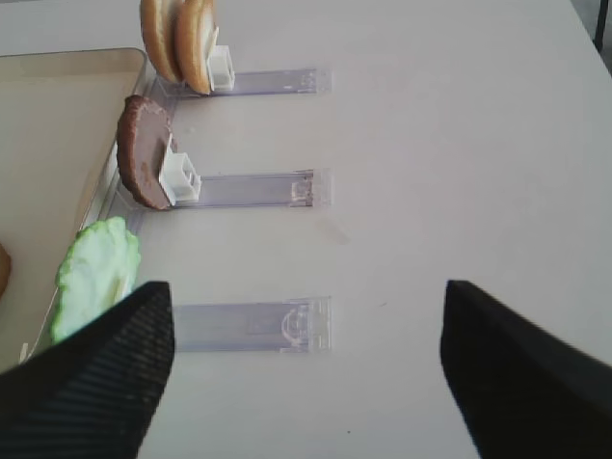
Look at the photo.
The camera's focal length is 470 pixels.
Input: Tell me the distance from the viewpoint to the spot at pixel (141, 124).
Output: ~349 mm
Input: Going by depth from the camera, is the racks at (249, 324) the nearer one relative to the spot at pixel (70, 342)? True or false?
Output: false
Input: What distance is there between the spot at pixel (141, 124) and the racks at (249, 324)?
Output: ~168 mm
Input: Which is farther from the spot the photo was taken from, the spot at pixel (349, 53) or the spot at pixel (571, 256)?
Output: the spot at pixel (349, 53)
Input: If I'm looking through this camera, how far away is the spot at pixel (469, 96)?
Output: ~459 mm
Input: I'd like the distance from the camera to the spot at pixel (501, 172).
Output: ~402 mm
Input: Quick one: depth of the spot at pixel (161, 211)?
Output: ~412 mm
Input: I need the actual distance from the spot at pixel (70, 342) to the spot at pixel (161, 211), not the on-screen one.
Output: ~336 mm
